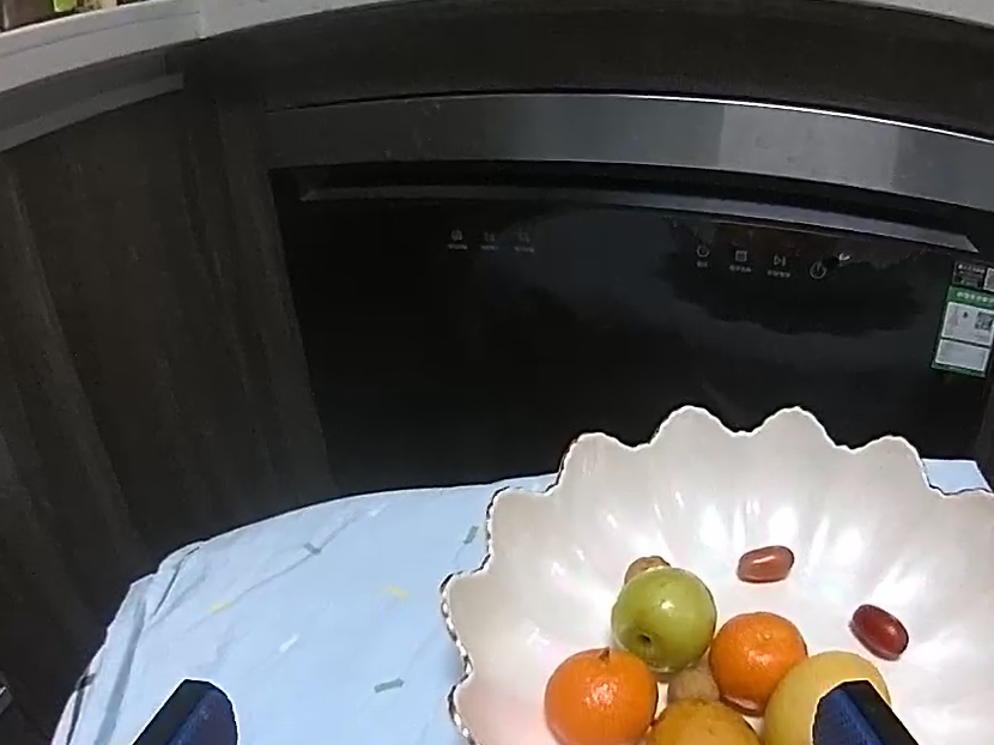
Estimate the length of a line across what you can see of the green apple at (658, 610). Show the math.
Real size: about 4.7 cm
Edges: (623, 586), (708, 646)
Size in the image = sqrt((708 - 623)^2 + (646 - 586)^2) = 104 px
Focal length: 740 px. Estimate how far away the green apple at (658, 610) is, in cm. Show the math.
Depth = focal length * real size / size in the image = 740 * 4.7 / 104 = 33.4 cm
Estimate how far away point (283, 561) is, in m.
0.415
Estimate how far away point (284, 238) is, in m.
0.598
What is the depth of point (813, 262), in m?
0.467
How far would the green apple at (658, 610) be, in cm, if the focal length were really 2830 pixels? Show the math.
Depth = focal length * real size / size in the image = 2830 * 4.7 / 104 = 127.9 cm
